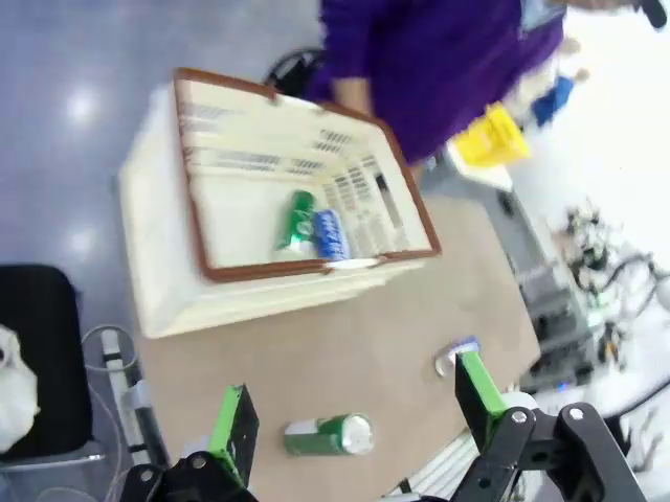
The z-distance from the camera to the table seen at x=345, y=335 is 639 millimeters.
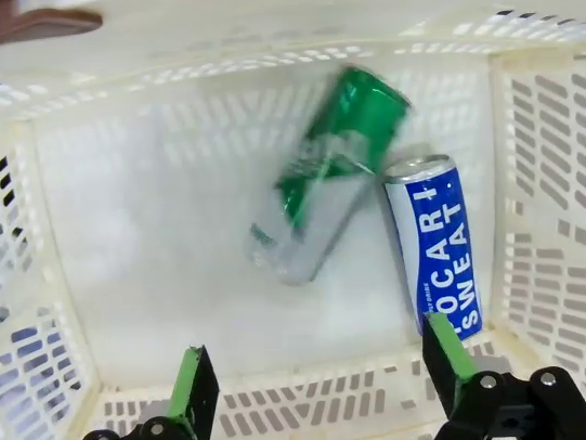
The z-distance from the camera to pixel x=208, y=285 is 286 millimeters.
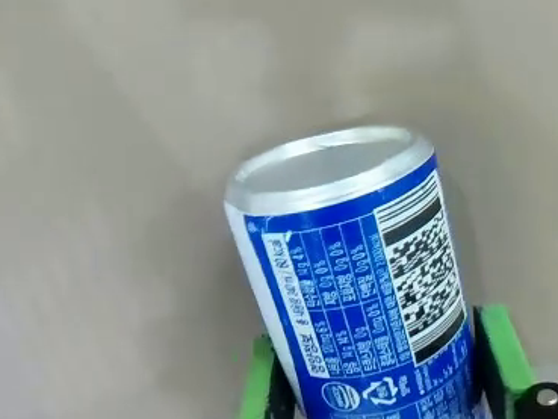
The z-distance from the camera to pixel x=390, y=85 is 150 millimeters.
